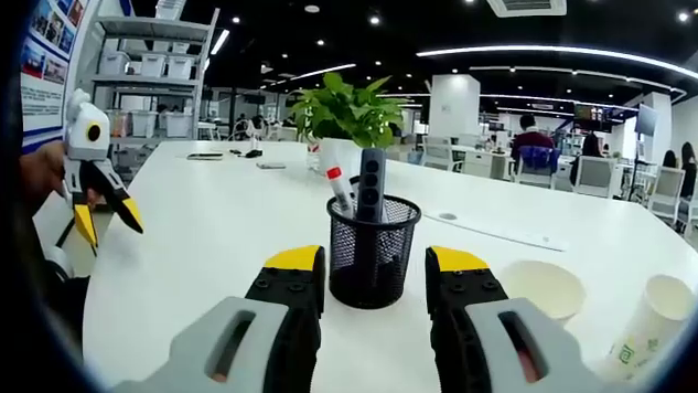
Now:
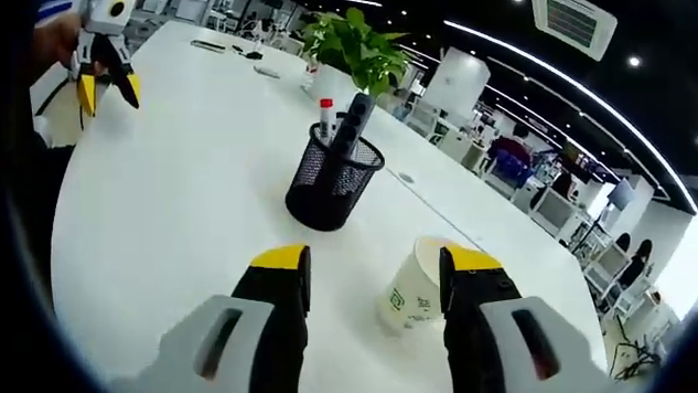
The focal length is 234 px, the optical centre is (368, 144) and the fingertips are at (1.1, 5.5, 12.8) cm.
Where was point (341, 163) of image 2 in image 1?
[375, 231]
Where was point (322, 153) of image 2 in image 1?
[350, 228]
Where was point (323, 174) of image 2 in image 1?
[360, 249]
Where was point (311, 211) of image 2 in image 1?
[360, 291]
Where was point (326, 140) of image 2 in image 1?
[350, 212]
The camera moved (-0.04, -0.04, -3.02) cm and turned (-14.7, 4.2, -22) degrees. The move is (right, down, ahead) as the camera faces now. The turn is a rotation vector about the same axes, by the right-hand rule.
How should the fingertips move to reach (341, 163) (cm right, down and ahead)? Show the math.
Match in image 1: (375, 231)
Lens distortion: small
With the camera's turn undone = (375, 231) rotated by (14.7, -4.2, 22) degrees = (338, 162)
Parallax in x = 338 − 341 = -3 px, too small to triangulate
Depth by eye ≈ 22.2 cm
Right of the camera = (x − centre x) × depth / focal length = (341 − 368) × 22.2 / 234 = -2.6 cm
Down from the camera = (y − centre y) × depth / focal length = (163 − 144) × 22.2 / 234 = 1.8 cm
Offset = (right, down, depth) − fingertips = (-2.6, 1.8, 22.2) − (1.1, 5.5, 12.8) = (-3.7, -3.7, 9.4) cm
Would closing now pinch that exact spot? no
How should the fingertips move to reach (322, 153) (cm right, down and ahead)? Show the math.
Match in image 1: (350, 228)
Lens distortion: small
With the camera's turn undone = (350, 228) rotated by (14.7, -4.2, 22) degrees = (316, 151)
Parallax in x = 316 − 322 = -6 px, too small to triangulate
Depth by eye ≈ 22.5 cm
Right of the camera ≈ -4.5 cm
Down from the camera ≈ 1.0 cm
Offset = (right, down, depth) − fingertips = (-4.5, 1.0, 22.5) − (1.1, 5.5, 12.8) = (-5.6, -4.5, 9.7) cm
Would closing now pinch that exact spot? no
